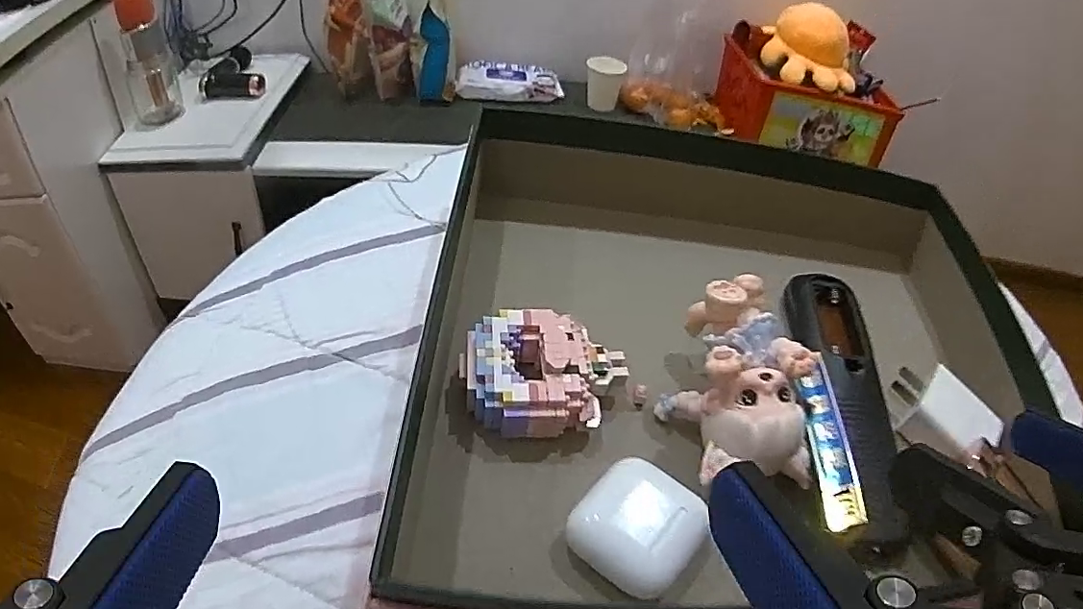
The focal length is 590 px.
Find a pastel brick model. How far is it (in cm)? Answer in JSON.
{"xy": [533, 373], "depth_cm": 22.6}
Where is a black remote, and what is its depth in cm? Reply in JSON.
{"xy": [870, 454], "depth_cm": 19.5}
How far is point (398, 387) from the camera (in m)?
0.24
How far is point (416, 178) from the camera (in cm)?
34.2
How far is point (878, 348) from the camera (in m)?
0.25
